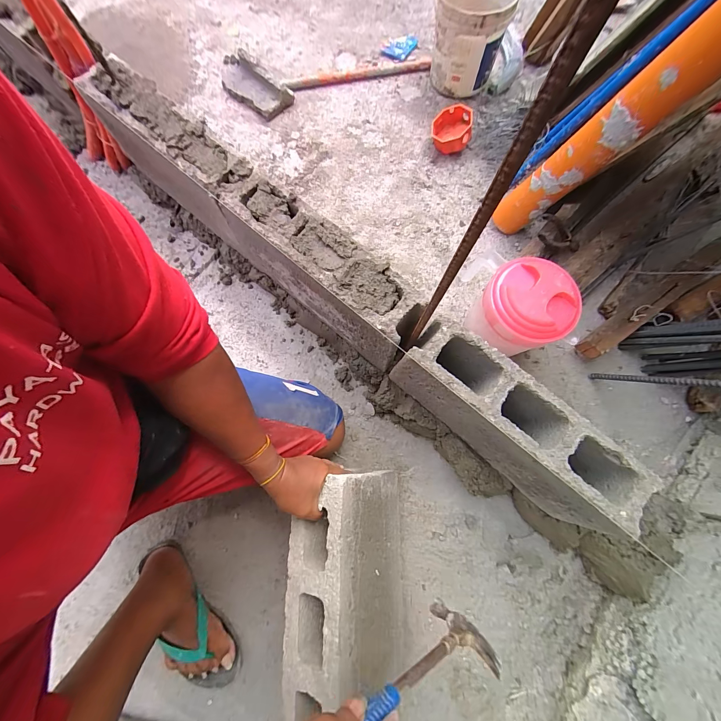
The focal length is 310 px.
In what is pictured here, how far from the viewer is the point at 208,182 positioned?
0.528 m

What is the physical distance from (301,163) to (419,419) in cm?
76.8

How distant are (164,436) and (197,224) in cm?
60.7

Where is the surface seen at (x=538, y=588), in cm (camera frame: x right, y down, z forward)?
(35.0, 44.6, 60.0)

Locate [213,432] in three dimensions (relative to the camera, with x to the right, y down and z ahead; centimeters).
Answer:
(-17.5, 8.6, 36.5)

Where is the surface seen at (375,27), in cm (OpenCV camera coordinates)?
(4.6, -103.8, 95.5)

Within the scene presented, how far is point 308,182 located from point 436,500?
33.89 inches

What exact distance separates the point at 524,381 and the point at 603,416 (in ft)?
1.278

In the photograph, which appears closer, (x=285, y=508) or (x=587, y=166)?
(x=285, y=508)

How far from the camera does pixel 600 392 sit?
0.690 metres

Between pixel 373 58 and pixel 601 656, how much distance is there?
1553mm

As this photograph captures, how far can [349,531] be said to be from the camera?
0.448 m

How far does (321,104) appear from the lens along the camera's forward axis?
91.0 centimetres

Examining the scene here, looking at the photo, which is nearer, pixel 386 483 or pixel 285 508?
pixel 285 508

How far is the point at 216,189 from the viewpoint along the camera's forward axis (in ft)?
1.726

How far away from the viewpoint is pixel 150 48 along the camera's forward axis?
99.6cm

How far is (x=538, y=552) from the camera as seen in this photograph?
0.619 meters

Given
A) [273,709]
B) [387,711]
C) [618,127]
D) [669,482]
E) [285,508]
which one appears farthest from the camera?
[669,482]

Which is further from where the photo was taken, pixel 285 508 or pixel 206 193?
pixel 206 193

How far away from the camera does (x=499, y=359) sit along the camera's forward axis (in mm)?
451

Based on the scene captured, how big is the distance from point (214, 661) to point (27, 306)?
0.688 meters

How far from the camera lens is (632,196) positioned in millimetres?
780

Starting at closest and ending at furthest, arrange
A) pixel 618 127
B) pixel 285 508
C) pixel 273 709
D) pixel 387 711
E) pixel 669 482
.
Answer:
pixel 387 711
pixel 285 508
pixel 618 127
pixel 273 709
pixel 669 482
